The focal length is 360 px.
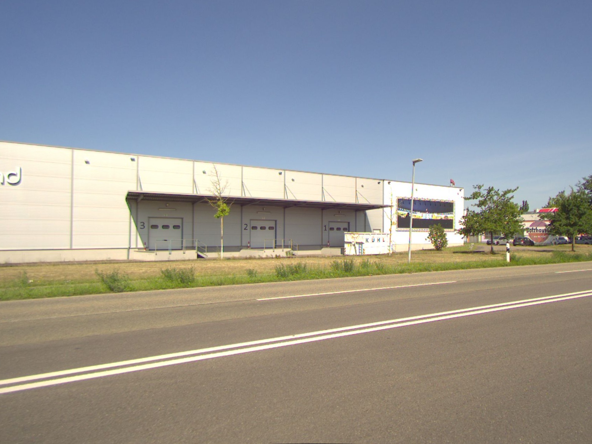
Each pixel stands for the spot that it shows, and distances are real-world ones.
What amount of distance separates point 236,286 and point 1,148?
1192 inches

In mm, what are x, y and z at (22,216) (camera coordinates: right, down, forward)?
(-21937, -430, 30647)

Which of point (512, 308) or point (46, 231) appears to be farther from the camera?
point (46, 231)

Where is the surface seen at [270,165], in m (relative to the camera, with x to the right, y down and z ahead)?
(-2.80, -6.01, 40.78)

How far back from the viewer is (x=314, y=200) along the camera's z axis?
37.5m

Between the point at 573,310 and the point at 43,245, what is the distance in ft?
118

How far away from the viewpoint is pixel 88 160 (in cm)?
3286

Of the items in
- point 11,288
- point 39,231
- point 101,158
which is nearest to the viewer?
point 11,288

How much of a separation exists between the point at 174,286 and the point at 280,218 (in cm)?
3113

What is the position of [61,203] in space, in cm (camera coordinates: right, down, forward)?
(-1970, -150, 3192)

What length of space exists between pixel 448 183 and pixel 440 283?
4950cm

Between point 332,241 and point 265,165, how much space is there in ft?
39.8

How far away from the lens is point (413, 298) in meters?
7.66

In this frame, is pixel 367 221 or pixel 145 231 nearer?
pixel 145 231

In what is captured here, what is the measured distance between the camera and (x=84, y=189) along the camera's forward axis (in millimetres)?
32684

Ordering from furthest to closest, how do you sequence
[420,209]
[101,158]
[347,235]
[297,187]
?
[420,209] > [297,187] > [347,235] > [101,158]

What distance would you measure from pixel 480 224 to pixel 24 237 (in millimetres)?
37445

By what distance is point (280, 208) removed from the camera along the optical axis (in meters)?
41.2

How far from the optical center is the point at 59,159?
31.9m

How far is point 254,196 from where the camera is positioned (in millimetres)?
34471

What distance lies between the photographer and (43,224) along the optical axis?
3131 cm

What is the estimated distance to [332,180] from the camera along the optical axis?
44457mm

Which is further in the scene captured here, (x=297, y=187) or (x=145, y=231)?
(x=297, y=187)
